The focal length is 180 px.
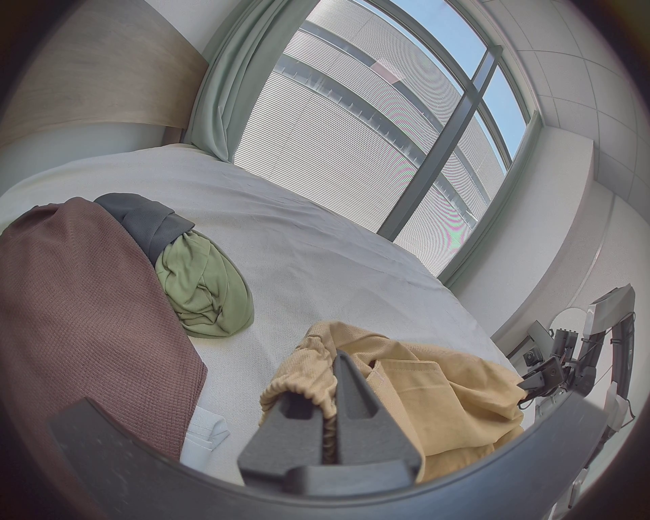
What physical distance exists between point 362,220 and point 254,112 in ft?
3.524

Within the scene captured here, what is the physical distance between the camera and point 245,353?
15.8 centimetres

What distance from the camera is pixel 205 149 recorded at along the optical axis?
2.315 feet

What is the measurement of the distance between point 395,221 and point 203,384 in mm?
1511

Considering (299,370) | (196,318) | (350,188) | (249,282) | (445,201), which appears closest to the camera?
(299,370)

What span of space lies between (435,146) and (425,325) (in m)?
1.476

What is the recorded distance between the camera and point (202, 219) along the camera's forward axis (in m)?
0.283

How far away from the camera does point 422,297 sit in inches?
23.73

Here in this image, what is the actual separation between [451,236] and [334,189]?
4.436 feet

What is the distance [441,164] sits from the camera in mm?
1121

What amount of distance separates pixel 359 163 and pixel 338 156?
0.158m

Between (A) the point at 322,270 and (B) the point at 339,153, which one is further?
(B) the point at 339,153

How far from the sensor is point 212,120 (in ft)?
2.067

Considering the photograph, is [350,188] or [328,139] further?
[350,188]

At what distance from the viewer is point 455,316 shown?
0.654 metres

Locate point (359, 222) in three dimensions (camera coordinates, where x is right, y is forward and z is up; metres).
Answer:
(0.285, 1.389, 0.304)

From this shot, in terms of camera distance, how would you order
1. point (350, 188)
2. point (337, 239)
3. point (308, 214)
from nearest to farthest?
point (337, 239) → point (308, 214) → point (350, 188)

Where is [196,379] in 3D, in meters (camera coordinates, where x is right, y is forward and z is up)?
(-0.102, 0.102, -0.095)

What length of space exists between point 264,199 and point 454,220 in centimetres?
177.5

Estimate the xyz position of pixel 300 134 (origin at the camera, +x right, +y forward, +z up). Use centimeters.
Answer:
(-14.7, 90.9, 75.7)

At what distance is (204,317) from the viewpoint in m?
0.150

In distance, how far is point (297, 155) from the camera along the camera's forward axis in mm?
980

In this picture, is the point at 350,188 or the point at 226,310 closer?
the point at 226,310
